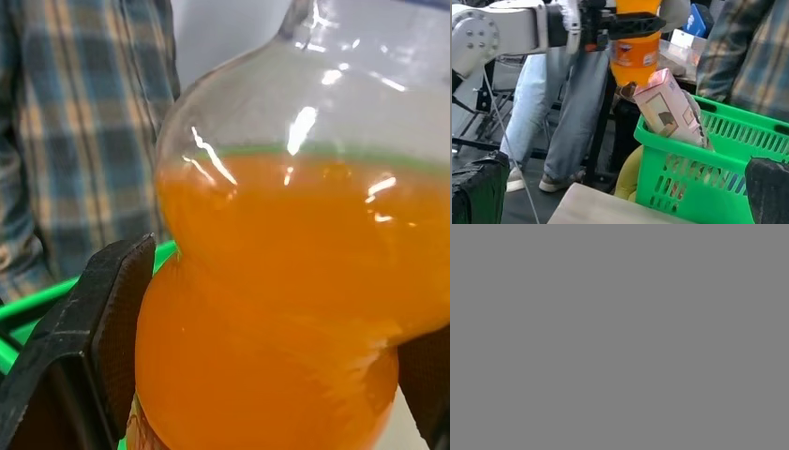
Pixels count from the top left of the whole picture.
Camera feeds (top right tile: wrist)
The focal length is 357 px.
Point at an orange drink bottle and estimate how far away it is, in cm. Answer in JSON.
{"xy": [635, 53], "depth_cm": 45.2}
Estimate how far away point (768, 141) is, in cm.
71.9
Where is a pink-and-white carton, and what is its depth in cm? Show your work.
Location: (671, 106)
Endpoints: (646, 84), (698, 146)
Apparent size = sqrt((698 - 646)^2 + (146 - 84)^2) = 81 px
Actual size ≈ 12.3 cm
Depth = focal length * actual size / apparent size = 357 * 12.3 / 81 = 54.2 cm
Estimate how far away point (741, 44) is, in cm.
88.9
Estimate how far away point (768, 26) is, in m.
0.847
